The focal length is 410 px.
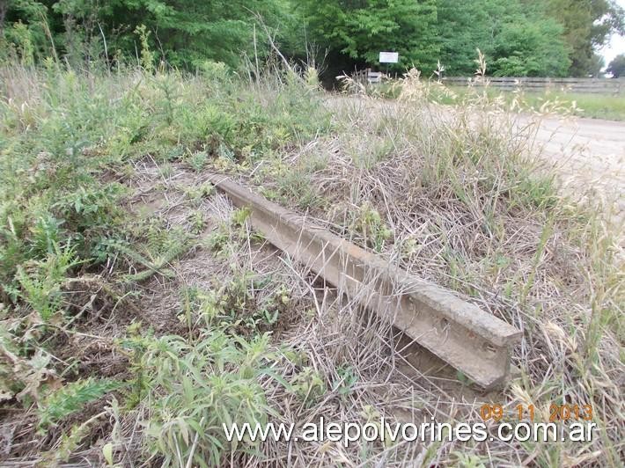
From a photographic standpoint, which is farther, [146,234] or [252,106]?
[252,106]

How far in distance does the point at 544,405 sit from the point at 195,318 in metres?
1.67

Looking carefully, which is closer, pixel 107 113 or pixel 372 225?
pixel 372 225

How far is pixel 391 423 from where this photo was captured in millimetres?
1696

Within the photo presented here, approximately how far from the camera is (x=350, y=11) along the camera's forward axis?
19.6 meters

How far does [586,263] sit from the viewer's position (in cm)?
225

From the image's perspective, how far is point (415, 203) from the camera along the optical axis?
2760 millimetres

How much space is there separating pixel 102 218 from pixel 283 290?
140 centimetres

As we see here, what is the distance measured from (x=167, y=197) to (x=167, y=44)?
1126 cm

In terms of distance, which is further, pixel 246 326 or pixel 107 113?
pixel 107 113

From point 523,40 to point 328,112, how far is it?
26.7 m

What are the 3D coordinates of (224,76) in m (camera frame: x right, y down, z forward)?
(-1.13, -2.04, 5.25)

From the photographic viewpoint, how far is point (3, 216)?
2404 mm

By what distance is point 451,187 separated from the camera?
9.08 feet

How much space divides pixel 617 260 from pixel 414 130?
1.79 m

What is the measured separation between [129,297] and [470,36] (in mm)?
25331

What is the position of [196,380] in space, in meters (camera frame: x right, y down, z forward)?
(-0.43, 0.54, 1.50)

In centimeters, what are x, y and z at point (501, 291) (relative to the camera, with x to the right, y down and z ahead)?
(96, 29, 206)

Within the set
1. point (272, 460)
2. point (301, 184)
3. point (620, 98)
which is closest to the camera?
point (272, 460)

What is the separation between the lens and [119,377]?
1.85m

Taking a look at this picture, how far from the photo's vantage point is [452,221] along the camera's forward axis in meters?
2.63

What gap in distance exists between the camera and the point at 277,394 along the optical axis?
1771 millimetres

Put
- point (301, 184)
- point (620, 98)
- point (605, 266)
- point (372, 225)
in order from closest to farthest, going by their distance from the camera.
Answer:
point (605, 266) → point (372, 225) → point (301, 184) → point (620, 98)
